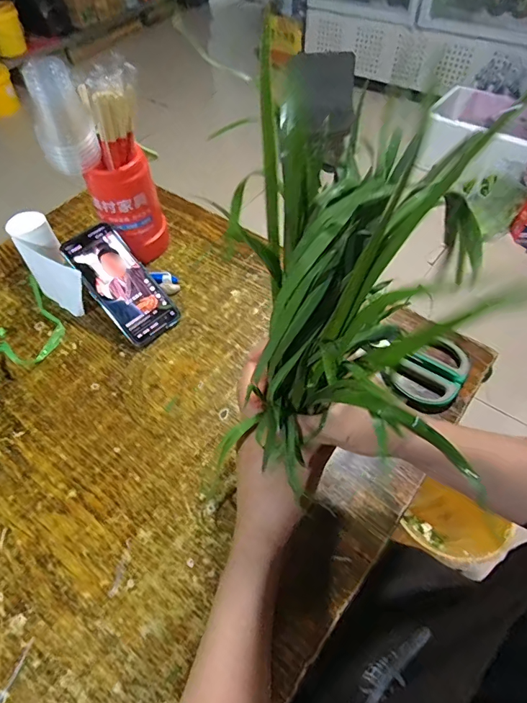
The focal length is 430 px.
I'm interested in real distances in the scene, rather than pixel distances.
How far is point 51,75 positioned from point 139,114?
1.871 m

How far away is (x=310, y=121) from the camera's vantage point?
186.5cm

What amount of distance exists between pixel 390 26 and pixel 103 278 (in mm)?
1903

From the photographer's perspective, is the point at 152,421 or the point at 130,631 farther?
the point at 152,421

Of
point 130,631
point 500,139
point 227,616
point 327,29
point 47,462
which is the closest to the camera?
point 227,616

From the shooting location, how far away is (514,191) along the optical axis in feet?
5.053

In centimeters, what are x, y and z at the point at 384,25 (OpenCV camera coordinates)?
(48.7, -133.8, 180.2)

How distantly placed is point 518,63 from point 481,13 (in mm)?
231

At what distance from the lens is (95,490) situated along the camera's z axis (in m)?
0.444

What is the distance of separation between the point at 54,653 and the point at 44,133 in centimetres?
52.9

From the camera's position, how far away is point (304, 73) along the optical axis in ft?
5.834

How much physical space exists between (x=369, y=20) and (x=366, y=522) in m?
2.121

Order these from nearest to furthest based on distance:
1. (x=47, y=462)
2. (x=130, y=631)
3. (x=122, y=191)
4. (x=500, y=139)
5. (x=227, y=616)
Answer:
(x=227, y=616) → (x=130, y=631) → (x=47, y=462) → (x=122, y=191) → (x=500, y=139)

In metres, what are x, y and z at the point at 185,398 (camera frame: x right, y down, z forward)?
(-0.095, 0.056, 0.505)

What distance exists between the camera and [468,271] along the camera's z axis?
262 millimetres

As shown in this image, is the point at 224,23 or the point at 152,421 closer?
the point at 152,421

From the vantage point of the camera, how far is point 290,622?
388 mm

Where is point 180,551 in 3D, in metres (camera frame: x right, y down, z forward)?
(-0.082, 0.194, 0.413)

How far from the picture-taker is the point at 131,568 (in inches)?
15.88

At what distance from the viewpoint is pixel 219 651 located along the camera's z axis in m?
0.289

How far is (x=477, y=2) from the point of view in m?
1.603

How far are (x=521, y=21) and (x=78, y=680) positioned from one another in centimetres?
213.2

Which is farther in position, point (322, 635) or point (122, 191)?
point (122, 191)
